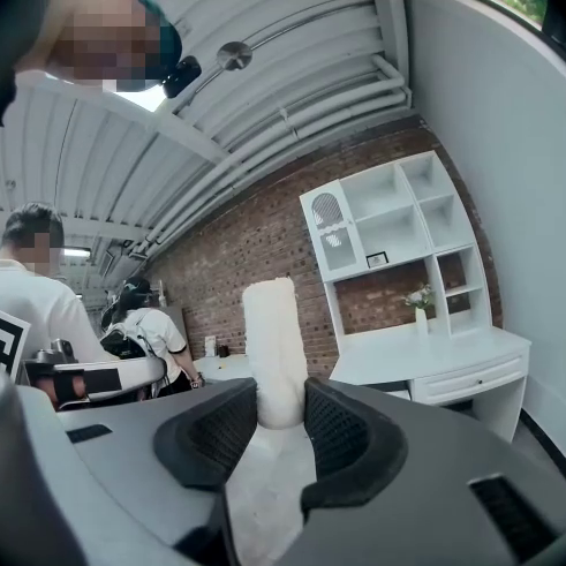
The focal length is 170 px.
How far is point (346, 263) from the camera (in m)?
1.040
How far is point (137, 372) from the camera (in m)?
0.120
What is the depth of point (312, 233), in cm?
113.5
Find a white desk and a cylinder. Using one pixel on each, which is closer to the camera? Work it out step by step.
White desk: pixel (436, 345), depth ≈ 77.8 cm
Cylinder: pixel (273, 347), depth ≈ 10.3 cm
Depths: 10.3 < 77.8
Closer: cylinder
